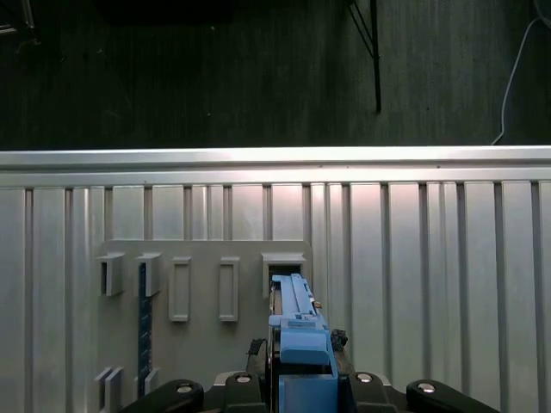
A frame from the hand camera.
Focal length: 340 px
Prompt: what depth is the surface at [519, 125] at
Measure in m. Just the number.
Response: 1.194

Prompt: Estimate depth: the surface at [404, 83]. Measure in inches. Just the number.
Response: 46.4

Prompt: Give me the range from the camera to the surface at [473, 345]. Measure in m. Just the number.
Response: 0.344

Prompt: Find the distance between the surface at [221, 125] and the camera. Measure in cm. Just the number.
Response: 113.6

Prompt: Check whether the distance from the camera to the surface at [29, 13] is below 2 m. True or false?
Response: True.

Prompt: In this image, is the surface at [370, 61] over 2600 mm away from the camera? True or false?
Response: False.

